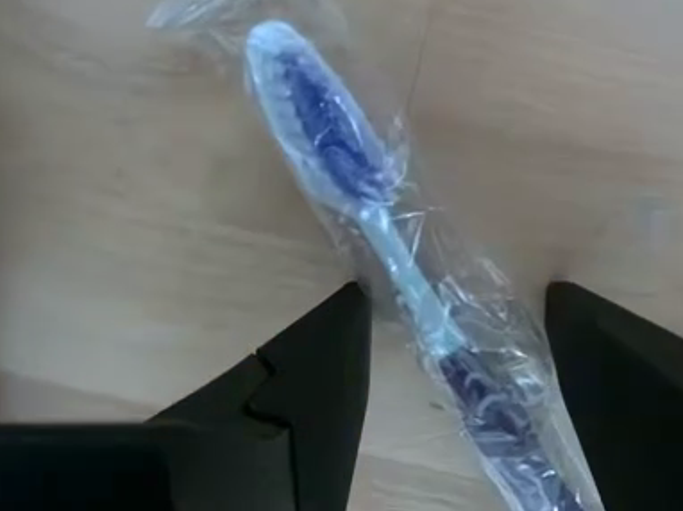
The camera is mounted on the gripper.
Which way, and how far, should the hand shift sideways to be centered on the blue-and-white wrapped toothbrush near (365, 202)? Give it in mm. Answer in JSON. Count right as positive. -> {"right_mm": -17}
